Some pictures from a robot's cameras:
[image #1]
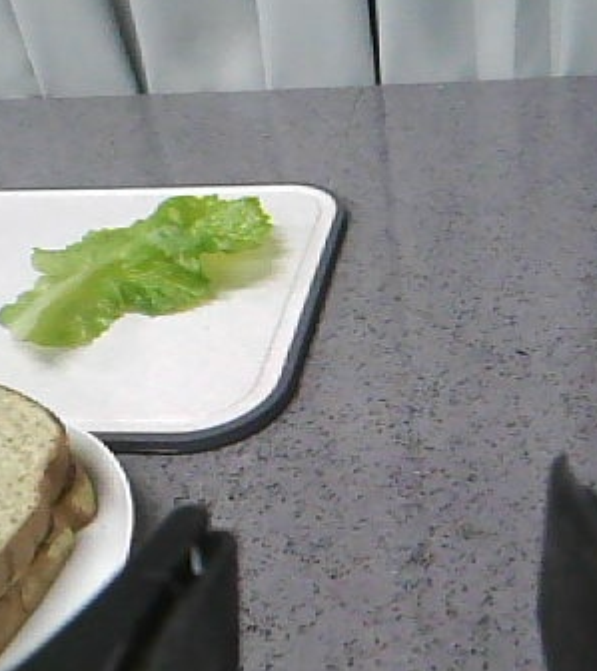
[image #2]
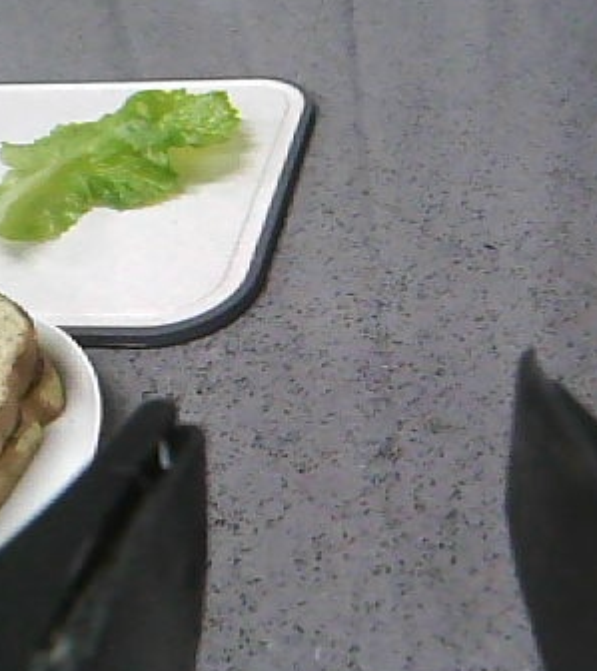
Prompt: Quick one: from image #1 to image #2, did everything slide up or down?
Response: Up

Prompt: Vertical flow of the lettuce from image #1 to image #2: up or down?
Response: Up

